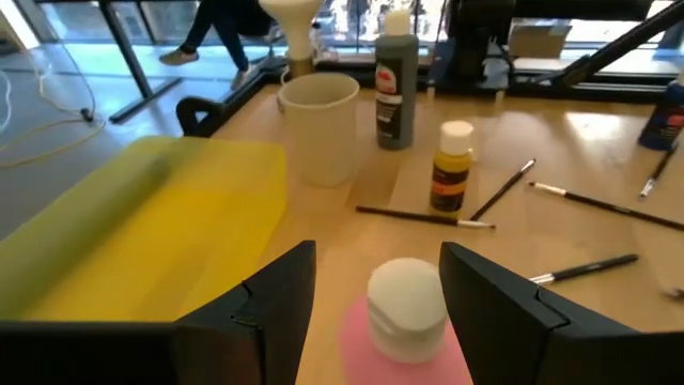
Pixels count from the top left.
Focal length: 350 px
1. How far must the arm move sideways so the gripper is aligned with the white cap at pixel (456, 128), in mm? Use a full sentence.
To line the gripper up with the white cap at pixel (456, 128), it needs to move 87 millimetres right.
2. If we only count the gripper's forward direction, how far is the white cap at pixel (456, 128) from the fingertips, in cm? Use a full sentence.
The remaining forward travel before the fingers are even with the white cap at pixel (456, 128) is 21.0 centimetres.
